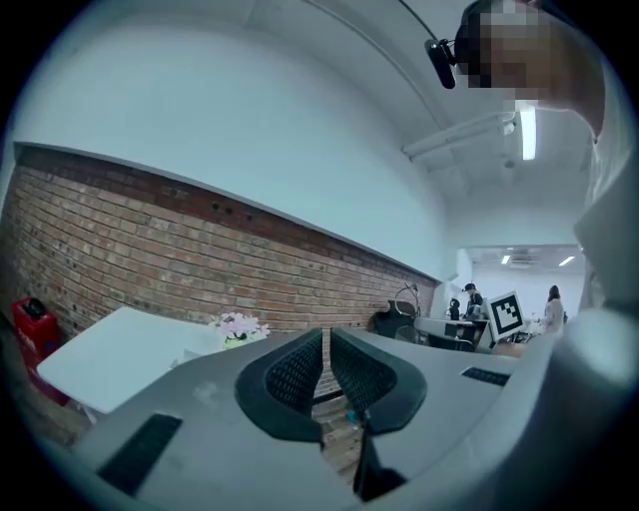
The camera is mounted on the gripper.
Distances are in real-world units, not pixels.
Q1. Between the spot at x=433, y=198 and the spot at x=382, y=295, how far is it? Use a full sentence.
A1. The spot at x=382, y=295 and the spot at x=433, y=198 sit about 1.81 meters from each other.

Q2. Which one is closer up, the spot at x=373, y=278 or the spot at x=434, y=296? Use a full sentence.
A2. Between the spot at x=373, y=278 and the spot at x=434, y=296, the one that comes first in depth is the spot at x=373, y=278.

Q3. I'm wondering how far the spot at x=348, y=166 is from the spot at x=352, y=156. Use a full sentence.
A3. The estimated distance from the spot at x=348, y=166 to the spot at x=352, y=156 is 0.12 meters.

Q4. I'd like the distance from the camera to the spot at x=352, y=156. Use a full sentence.
A4. The distance between the lens and the spot at x=352, y=156 is 1.01 meters.

Q5. How far from the camera would you say the spot at x=433, y=198 is? Use a full sentence.
A5. The spot at x=433, y=198 appears at a camera distance of 1.95 meters.

Q6. Work out how far the spot at x=204, y=330 is from the camera's viewpoint. Tell me briefly.
A6. The scene depth at the spot at x=204, y=330 is 0.58 meters.

Q7. What's the distance from my viewpoint to the spot at x=348, y=166? Use a full sentence.
A7. From where the picture was taken, the spot at x=348, y=166 is about 0.99 meters away.

Q8. Work out how far the spot at x=434, y=296 is from the spot at x=204, y=330. Use a full sentence.
A8. The distance of the spot at x=434, y=296 from the spot at x=204, y=330 is about 3.06 meters.

